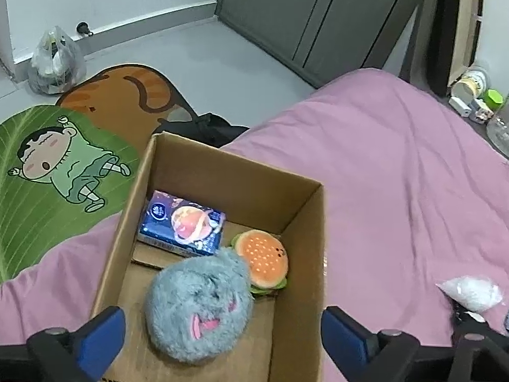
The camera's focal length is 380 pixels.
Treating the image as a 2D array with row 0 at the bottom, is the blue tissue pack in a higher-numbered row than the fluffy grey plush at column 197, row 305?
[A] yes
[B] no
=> [A] yes
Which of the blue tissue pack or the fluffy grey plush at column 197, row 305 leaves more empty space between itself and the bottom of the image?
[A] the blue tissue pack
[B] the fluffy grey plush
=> [A] the blue tissue pack
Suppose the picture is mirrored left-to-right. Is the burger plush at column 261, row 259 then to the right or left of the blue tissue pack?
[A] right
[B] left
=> [B] left
